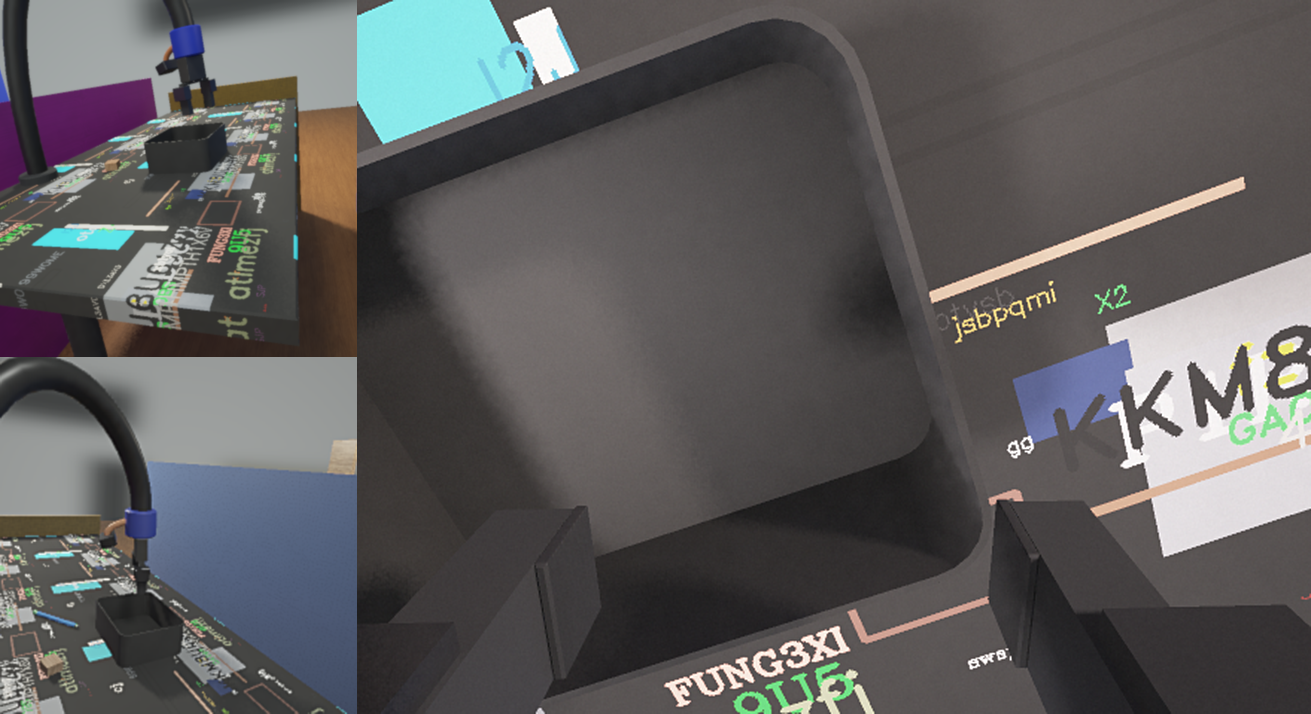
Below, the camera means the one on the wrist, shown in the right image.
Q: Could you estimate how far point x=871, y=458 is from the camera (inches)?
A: 8.8 in.
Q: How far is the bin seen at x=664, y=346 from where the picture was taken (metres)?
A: 0.205 m.
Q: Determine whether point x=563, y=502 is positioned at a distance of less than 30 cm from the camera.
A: Yes.
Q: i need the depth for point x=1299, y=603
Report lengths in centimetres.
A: 26.5 cm.
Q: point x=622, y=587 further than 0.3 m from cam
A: No.
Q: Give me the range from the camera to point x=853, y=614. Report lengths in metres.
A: 0.252 m.
